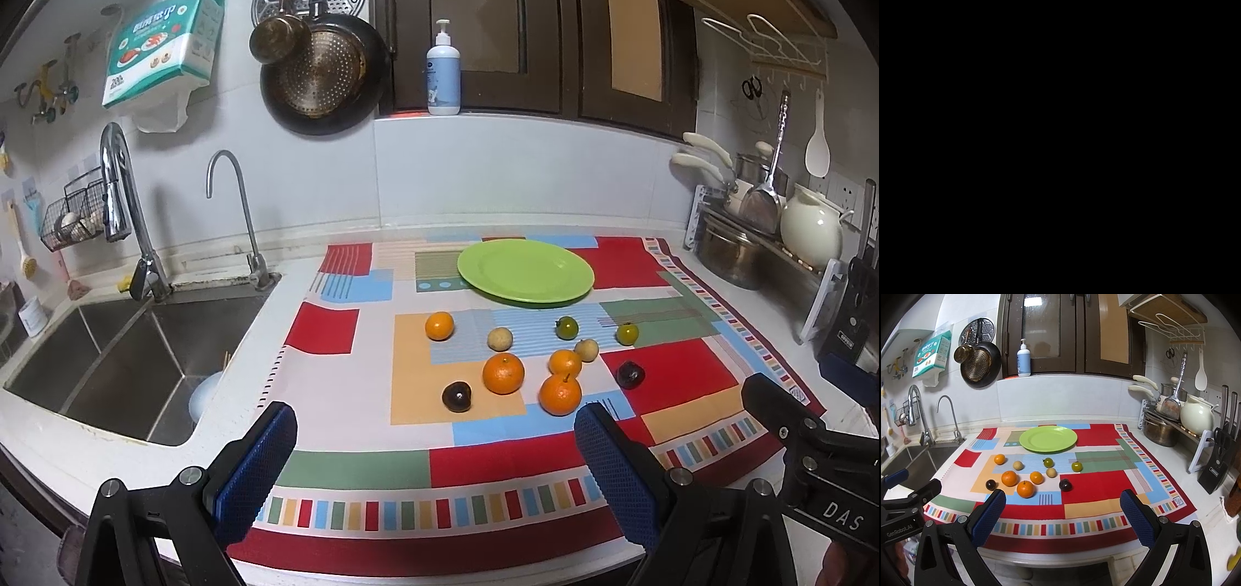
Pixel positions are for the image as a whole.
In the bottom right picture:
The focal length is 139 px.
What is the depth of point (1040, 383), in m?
0.56
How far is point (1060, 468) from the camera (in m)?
0.39
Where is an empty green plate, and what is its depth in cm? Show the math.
Pixel: (1047, 439)
Opposite edges: (1019, 441), (1077, 437)
Size in pixels = √((1077 − 1019)² + (441 − 437)²) = 58 px
True size ≈ 21.8 cm
Distance = focal length × true size / size in pixels = 139 × 21.8 / 58 = 52.2 cm
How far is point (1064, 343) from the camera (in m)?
0.52
